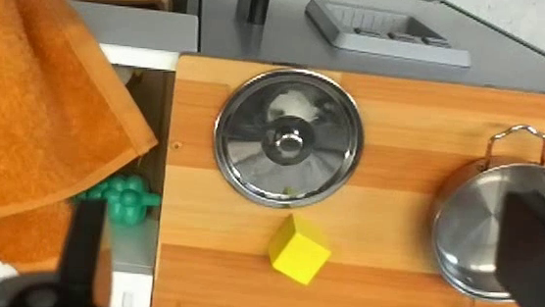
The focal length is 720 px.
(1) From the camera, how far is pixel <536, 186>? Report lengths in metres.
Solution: 0.501 metres.
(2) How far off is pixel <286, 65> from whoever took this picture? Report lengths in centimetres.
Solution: 47.9 centimetres.
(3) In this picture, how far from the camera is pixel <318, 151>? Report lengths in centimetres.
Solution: 48.7 centimetres.
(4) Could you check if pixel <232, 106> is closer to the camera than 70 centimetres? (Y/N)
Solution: Y.
